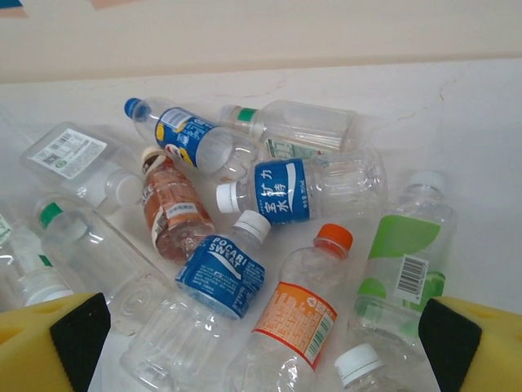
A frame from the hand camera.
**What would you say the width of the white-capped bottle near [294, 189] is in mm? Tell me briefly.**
58 mm wide.

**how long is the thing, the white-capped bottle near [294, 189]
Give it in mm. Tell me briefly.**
Looks like 157 mm.

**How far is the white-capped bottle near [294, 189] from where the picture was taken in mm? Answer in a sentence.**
Its depth is about 288 mm.

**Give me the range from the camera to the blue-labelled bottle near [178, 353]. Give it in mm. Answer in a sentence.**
I'd say 264 mm.

